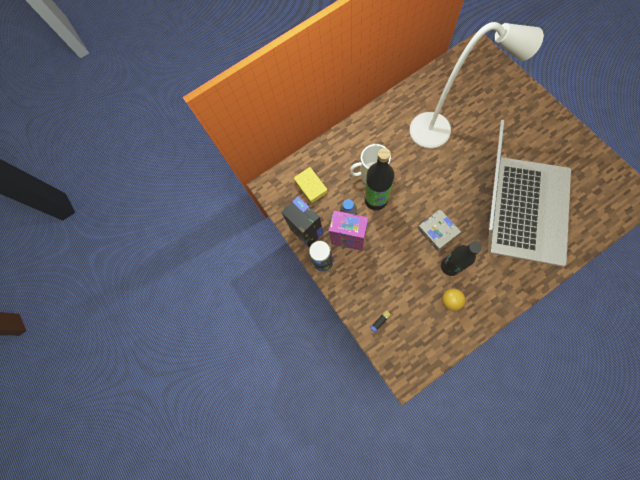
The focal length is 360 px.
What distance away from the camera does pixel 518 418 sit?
1.510 metres

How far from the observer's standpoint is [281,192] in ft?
4.005

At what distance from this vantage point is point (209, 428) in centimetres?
159.6

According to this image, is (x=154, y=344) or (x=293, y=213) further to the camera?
(x=154, y=344)

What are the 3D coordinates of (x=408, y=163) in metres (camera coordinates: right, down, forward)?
(0.295, -0.255, 1.212)

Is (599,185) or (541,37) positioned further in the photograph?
(599,185)

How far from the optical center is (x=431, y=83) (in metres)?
1.289

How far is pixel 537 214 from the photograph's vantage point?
3.662ft

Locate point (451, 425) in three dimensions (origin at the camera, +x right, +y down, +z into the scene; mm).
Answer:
(551, 777, 1523)

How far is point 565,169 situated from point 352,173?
0.672 metres

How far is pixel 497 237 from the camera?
110.7 cm

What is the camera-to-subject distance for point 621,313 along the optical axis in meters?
1.588

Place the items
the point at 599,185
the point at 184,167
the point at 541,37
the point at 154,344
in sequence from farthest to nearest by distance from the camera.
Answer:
the point at 184,167 → the point at 154,344 → the point at 599,185 → the point at 541,37

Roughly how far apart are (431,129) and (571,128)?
45.7cm

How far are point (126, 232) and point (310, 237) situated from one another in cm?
126.0

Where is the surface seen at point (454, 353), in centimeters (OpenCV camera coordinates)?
(38.4, 32.4, 103.9)

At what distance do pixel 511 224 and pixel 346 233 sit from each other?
0.526m

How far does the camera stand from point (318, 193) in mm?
1171

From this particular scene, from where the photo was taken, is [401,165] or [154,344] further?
[154,344]

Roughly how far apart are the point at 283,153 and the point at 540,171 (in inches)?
35.51

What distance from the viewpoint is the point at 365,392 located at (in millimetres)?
1584

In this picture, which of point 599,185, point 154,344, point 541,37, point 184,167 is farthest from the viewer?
point 184,167

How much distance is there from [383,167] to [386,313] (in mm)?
423
